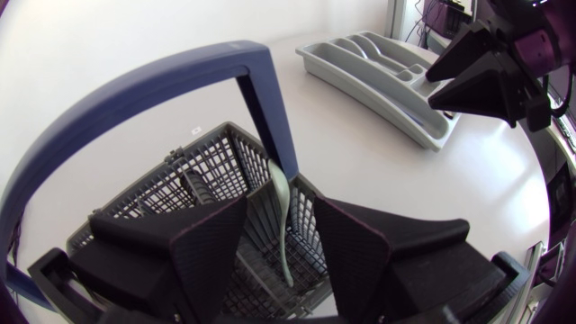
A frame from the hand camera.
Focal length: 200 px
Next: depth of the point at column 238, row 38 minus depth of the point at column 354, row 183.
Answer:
The point at column 238, row 38 is farther from the camera than the point at column 354, row 183 by 313 millimetres.
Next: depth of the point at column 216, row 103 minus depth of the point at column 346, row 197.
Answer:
The point at column 216, row 103 is farther from the camera than the point at column 346, row 197 by 163 millimetres.
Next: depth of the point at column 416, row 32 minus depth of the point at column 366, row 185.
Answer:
The point at column 416, row 32 is farther from the camera than the point at column 366, row 185 by 692 millimetres.
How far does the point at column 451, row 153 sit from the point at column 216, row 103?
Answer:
The vector from the point at column 216, row 103 to the point at column 451, row 153 has a length of 464 millimetres.
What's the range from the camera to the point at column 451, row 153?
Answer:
From the lens, the point at column 451, row 153 is about 261 millimetres away.
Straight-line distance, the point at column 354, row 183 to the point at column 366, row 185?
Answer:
Taking depth into account, the point at column 354, row 183 and the point at column 366, row 185 are 18 millimetres apart.
